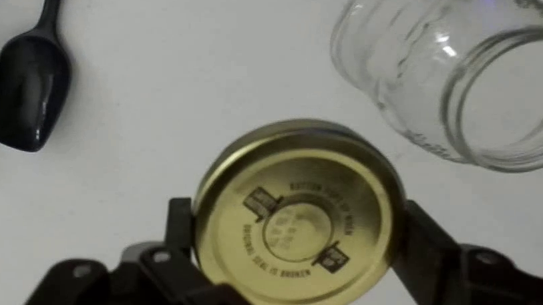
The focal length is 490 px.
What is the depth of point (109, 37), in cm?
35.8
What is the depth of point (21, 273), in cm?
44.9
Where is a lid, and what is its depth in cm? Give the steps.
Pixel: (298, 208)
Edge pixels: (214, 163), (385, 271)
Size in the image = √((385 - 214)² + (271 - 163)²) = 202 px
True size ≈ 6.4 cm
Depth = focal length × true size / size in the image = 490 × 6.4 / 202 = 15.5 cm
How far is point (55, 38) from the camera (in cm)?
35.4
